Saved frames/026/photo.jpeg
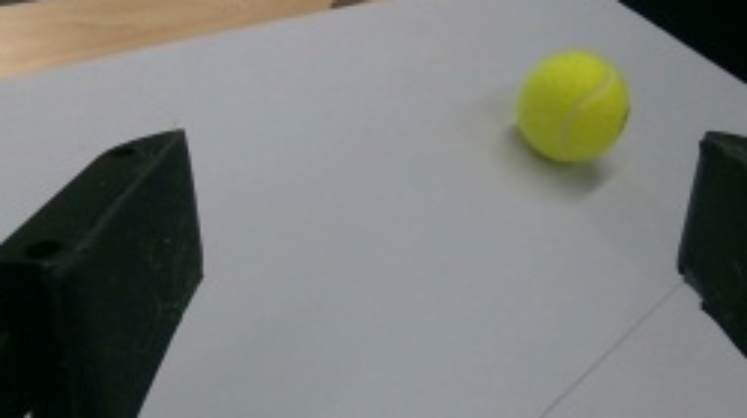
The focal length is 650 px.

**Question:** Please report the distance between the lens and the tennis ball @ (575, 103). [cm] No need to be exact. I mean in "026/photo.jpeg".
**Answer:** 37

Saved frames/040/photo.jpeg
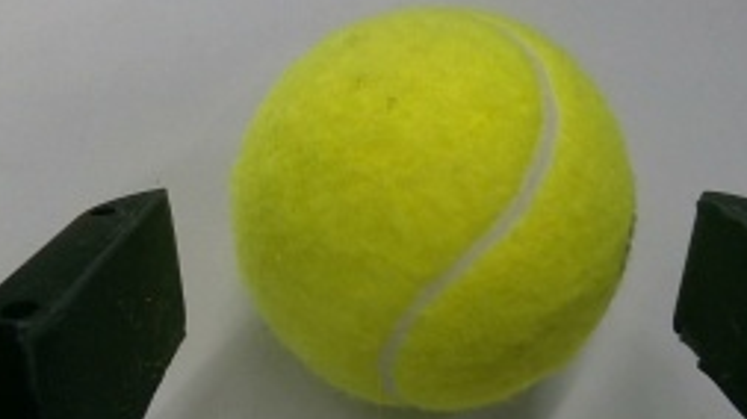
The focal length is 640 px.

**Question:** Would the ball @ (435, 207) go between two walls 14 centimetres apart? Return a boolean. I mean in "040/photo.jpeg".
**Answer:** true

